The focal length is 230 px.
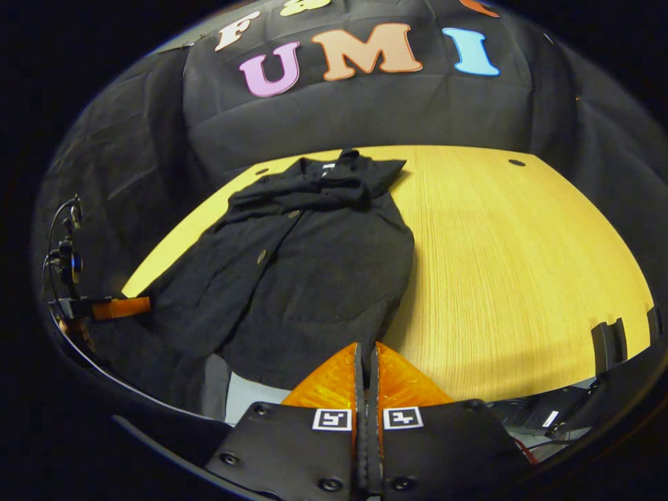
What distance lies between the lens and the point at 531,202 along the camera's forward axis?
0.334 metres

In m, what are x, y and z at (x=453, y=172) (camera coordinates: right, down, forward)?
(0.291, -0.232, 0.493)

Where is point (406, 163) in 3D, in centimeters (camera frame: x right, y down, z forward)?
(19.4, -28.0, 57.6)

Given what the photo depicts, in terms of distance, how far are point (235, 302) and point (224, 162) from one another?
104.4 cm

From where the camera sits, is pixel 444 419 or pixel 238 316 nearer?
pixel 444 419

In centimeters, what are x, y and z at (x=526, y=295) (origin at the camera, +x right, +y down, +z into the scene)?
(22.0, 5.2, 19.0)

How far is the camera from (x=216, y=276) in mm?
323

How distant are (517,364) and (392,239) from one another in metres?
0.240

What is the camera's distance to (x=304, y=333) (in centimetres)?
21.5

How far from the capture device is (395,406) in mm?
71

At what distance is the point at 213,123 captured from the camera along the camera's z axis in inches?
33.17

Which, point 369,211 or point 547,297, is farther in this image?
point 369,211

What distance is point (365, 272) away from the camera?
0.891 feet

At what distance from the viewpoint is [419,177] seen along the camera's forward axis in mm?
492

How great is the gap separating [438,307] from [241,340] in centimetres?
21.9

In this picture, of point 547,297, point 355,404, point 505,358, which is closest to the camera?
point 355,404

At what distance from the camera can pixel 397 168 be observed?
0.473m

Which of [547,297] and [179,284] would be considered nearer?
[547,297]

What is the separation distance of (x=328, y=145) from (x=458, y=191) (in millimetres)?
610

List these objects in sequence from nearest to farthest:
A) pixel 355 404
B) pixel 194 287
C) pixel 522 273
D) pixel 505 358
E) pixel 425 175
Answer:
pixel 355 404
pixel 505 358
pixel 522 273
pixel 194 287
pixel 425 175

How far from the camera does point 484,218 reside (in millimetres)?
319

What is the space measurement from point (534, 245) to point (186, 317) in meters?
0.522

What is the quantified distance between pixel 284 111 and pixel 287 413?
40.15 inches
